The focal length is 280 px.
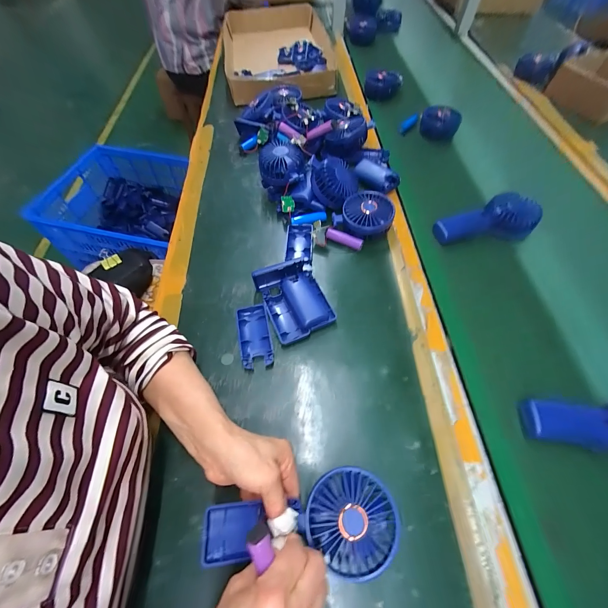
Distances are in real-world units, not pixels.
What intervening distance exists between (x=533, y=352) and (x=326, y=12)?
137.4 cm

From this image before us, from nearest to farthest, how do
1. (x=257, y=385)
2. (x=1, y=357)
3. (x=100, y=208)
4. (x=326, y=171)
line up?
(x=1, y=357) → (x=257, y=385) → (x=326, y=171) → (x=100, y=208)

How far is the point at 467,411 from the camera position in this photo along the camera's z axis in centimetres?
34.6

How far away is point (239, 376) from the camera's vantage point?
0.380 m

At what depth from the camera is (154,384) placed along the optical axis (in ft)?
1.021

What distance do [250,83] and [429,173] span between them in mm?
520

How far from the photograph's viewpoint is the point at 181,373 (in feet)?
1.033

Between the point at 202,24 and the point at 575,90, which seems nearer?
the point at 575,90

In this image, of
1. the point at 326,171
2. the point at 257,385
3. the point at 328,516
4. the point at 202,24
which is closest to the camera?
the point at 328,516

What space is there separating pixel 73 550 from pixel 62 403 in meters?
0.098

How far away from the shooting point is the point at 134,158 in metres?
1.282

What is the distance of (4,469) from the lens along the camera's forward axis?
162 mm

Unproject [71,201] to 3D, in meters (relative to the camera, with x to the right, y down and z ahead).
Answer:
(-1.033, -0.455, 1.253)

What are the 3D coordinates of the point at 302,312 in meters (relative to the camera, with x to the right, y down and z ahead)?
(-0.002, 0.012, 0.399)

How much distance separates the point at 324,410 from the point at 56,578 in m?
0.259

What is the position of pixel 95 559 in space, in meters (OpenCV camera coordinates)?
(-0.151, 0.185, 0.205)

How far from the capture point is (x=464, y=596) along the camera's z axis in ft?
0.876

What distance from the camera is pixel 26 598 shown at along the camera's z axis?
0.542 feet

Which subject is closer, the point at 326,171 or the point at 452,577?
the point at 452,577

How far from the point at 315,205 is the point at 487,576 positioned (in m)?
0.532

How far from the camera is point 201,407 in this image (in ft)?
0.944

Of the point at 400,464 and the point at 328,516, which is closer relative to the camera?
the point at 328,516

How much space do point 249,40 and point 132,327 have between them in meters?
1.284
